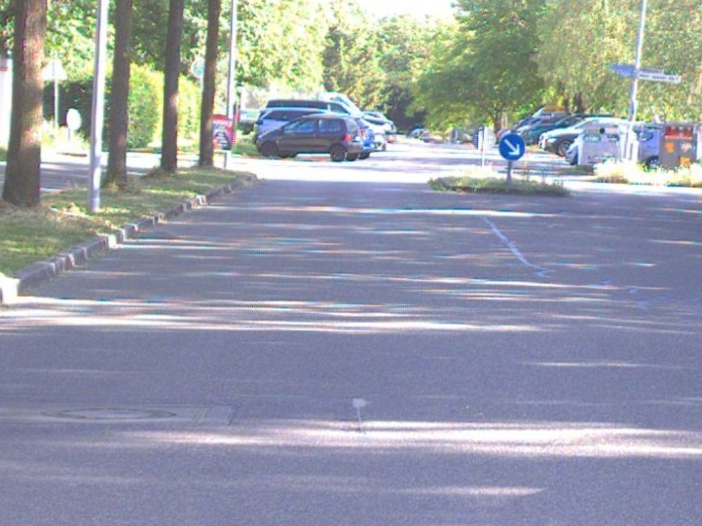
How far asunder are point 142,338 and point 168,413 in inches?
219

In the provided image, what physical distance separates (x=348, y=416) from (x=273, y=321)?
7.80 metres

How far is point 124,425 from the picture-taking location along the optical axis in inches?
650

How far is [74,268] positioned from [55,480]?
54.8ft

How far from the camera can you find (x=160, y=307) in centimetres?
2627

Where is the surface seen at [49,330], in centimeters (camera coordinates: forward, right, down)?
(2362, -212, 47)

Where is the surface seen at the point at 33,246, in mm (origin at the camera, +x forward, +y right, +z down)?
(32418, -3062, -161)

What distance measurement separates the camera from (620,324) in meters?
25.5

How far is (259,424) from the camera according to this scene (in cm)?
1674

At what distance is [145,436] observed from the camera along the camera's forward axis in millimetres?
16139

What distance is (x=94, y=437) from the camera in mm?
16059

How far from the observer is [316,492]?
13.8 m

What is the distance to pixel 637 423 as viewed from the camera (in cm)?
1706

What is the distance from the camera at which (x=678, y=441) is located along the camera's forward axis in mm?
16175

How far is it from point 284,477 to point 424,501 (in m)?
0.92

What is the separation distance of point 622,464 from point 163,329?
9.09 meters

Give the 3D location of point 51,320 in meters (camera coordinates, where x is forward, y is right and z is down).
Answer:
(24.73, -2.20, 0.42)
